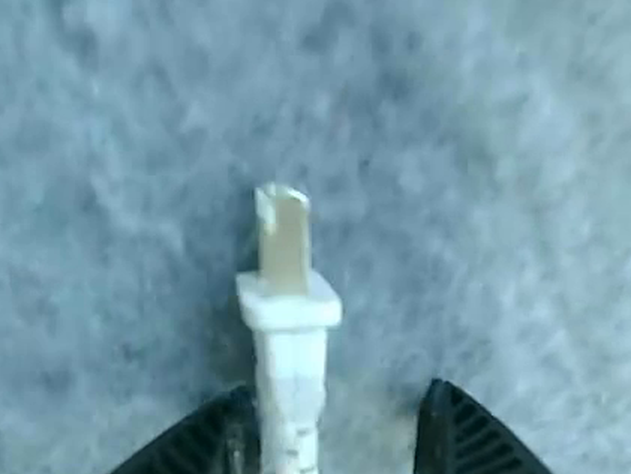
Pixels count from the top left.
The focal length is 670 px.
Check whether the distance from the camera to the point at (367, 134) is below 29 centimetres.
=> Yes
I'd like to know the distance between the point at (0, 165) and the white two-prong plug @ (293, 347). Use cm.
=> 5.6 centimetres
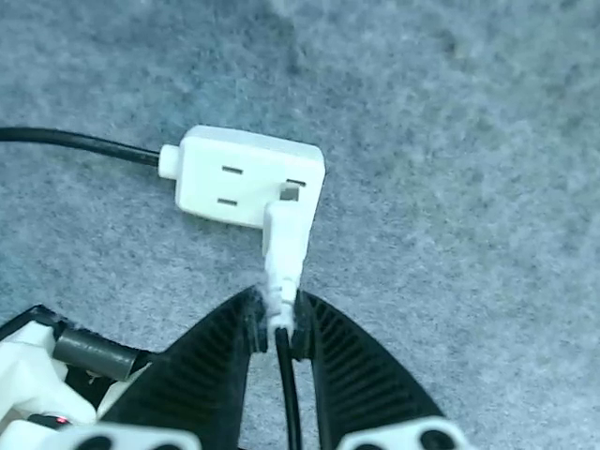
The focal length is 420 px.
Check whether the distance from the camera to the white outlet block @ (246, 179) is below 20 centimetres.
=> Yes
I'd like to know the distance between the grey table @ (487, 141) and the white outlet block @ (246, 179). Use cm.
=> 9.0 centimetres
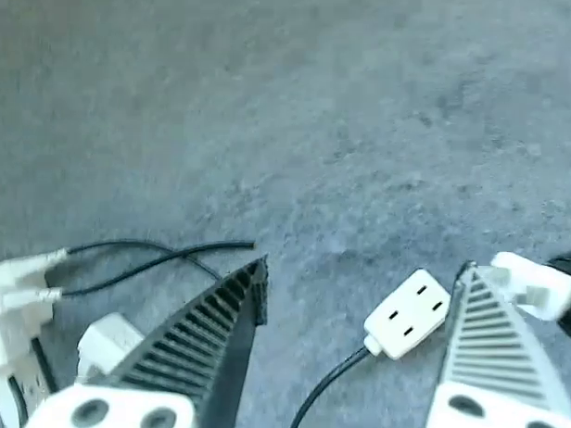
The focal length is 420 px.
Check whether the distance from the camera to the point at (54, 337) is below 20 centimetres.
=> No
I'd like to know the distance between the point at (54, 337) and the white socket @ (408, 315). Use cm.
=> 26.4 centimetres
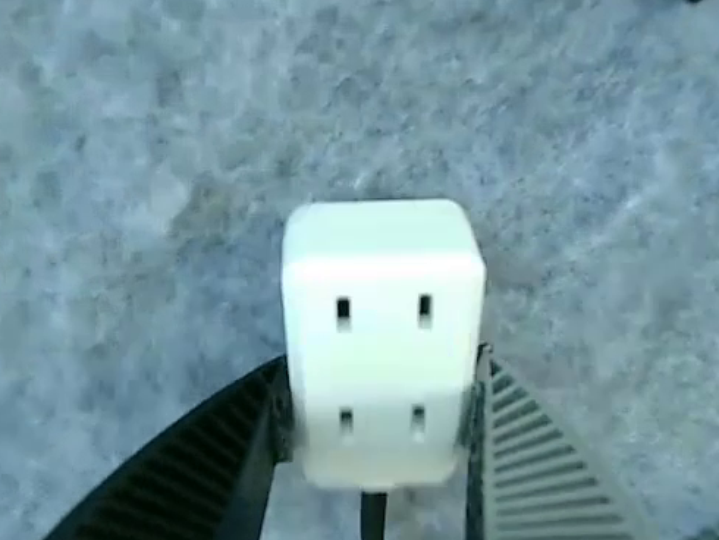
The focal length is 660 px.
Check whether the distance from the camera to the point at (352, 146) is below 14 centimetres.
=> Yes
I'd like to know the distance between the point at (435, 144) and the white outlet block @ (382, 301). Use cm.
=> 2.9 centimetres
